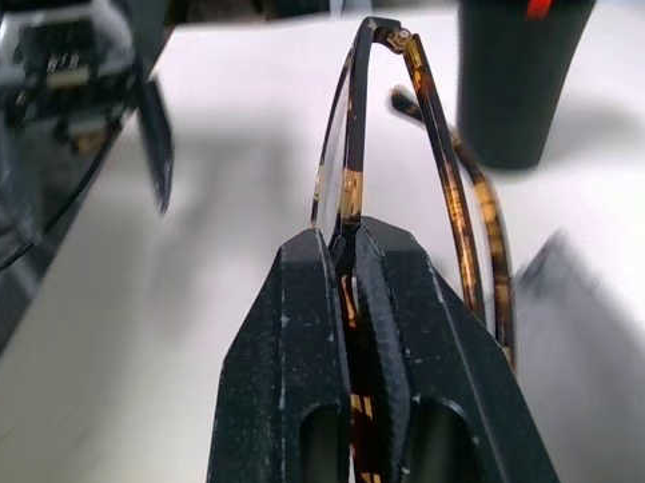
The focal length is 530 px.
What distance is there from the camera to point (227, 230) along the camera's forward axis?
340mm

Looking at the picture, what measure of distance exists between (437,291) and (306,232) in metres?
0.023

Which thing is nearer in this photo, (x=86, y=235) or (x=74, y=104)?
(x=74, y=104)

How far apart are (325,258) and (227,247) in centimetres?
25.7

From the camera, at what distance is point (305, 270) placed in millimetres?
74

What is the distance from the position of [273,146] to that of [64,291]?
19.5 cm

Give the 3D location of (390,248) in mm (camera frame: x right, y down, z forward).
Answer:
(10, 1, 77)

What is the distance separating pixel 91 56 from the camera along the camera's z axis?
25.6cm

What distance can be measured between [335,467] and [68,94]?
0.257m

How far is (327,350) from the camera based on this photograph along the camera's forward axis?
0.063 meters

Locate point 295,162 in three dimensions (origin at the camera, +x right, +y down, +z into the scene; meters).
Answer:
(-0.020, -0.061, 0.400)

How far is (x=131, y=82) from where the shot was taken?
0.886 ft

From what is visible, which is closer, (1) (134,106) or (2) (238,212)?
(1) (134,106)

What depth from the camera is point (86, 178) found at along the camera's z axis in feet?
1.266

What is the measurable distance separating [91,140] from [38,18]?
0.069 meters

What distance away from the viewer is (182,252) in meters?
0.325

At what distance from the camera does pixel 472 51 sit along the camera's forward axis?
33.1cm

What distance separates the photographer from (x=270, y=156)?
409 mm

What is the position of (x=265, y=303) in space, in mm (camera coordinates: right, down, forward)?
(-8, 8, 71)

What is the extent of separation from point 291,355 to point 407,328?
14 mm

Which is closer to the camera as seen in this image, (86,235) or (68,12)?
(68,12)
